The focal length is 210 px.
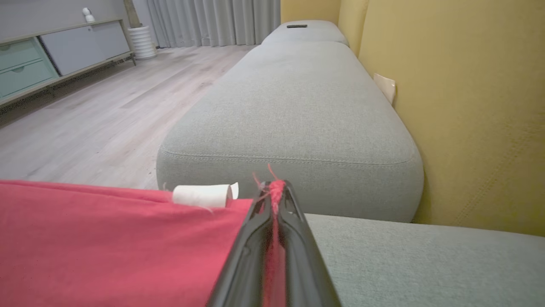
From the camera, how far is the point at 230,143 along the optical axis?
41.2 cm

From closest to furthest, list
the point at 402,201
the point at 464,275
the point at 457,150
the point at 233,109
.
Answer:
the point at 464,275 < the point at 457,150 < the point at 402,201 < the point at 233,109

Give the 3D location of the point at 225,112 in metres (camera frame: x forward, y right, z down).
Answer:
(0.483, -0.109, -0.133)

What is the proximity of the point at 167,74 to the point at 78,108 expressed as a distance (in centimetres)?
85.4

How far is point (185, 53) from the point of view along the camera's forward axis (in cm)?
292.7

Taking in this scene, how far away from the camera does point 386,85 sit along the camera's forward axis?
63.9 centimetres

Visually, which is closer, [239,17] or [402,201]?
[402,201]

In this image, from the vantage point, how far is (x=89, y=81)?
2085mm

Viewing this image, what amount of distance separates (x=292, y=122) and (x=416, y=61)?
13.95 inches

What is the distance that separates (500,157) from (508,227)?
11.3 cm

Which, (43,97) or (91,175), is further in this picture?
(43,97)

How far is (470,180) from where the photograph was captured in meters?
0.32

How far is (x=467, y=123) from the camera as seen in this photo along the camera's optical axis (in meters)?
0.32

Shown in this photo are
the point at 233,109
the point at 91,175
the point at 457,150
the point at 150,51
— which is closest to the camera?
the point at 457,150

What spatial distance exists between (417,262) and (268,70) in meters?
0.66

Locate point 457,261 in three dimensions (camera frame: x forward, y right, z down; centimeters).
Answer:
(19.9, 18.1, 8.9)

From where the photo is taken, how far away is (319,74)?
0.66 metres

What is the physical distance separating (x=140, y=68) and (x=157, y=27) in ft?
4.56

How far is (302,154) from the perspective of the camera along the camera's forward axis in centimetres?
38.8

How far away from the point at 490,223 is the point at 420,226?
0.18m

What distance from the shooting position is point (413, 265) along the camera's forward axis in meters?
0.20

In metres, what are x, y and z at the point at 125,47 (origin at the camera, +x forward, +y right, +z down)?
(2.304, -1.664, -1.395)

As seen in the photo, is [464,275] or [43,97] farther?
[43,97]
